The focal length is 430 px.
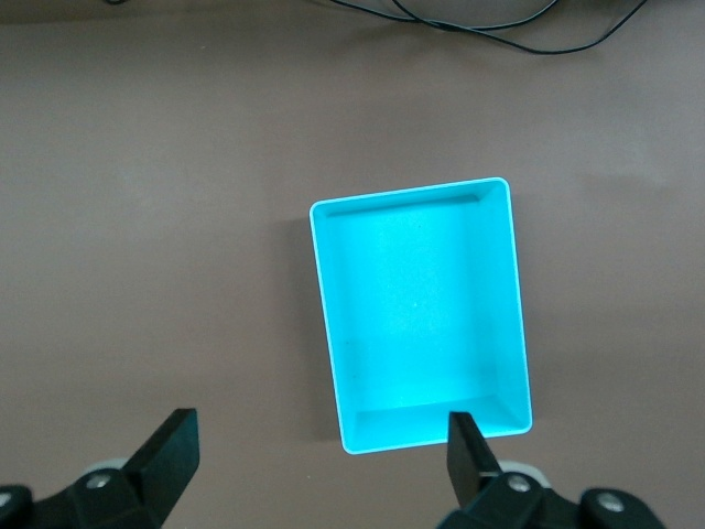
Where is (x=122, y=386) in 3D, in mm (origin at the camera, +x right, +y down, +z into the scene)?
(-349, 180, 635)

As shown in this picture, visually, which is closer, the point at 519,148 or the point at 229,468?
the point at 519,148

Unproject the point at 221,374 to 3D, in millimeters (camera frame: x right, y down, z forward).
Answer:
(-198, 160, 631)

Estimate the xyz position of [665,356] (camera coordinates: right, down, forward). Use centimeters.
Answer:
(45.4, 13.2, 61.7)

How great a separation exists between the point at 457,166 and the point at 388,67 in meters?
0.170

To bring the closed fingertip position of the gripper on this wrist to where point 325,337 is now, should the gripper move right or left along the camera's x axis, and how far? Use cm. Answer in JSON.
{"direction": "left", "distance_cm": 3.3}

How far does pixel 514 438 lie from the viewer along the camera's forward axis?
24.78 inches

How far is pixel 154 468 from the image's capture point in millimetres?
117

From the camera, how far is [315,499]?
2.107 ft

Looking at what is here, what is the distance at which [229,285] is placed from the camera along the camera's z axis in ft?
2.042

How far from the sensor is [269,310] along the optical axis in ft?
2.047

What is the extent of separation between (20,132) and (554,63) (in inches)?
30.36

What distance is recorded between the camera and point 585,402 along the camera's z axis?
0.624 metres

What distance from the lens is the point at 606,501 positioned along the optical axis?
9.5 centimetres

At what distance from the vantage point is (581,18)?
58.7cm

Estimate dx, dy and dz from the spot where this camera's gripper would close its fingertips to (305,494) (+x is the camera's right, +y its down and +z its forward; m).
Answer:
(-0.064, 0.286, 0.478)

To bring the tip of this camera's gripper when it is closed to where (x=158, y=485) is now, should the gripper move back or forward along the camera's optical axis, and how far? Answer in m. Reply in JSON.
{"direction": "back", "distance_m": 0.044}

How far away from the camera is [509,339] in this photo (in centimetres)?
54.7

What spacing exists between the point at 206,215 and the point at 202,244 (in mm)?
42

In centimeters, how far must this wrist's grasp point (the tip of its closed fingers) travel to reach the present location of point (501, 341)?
46.5

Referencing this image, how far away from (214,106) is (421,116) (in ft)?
0.968

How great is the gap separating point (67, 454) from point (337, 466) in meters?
0.412

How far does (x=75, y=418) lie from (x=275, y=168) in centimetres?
48.4

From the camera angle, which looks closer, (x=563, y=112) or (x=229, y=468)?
(x=563, y=112)
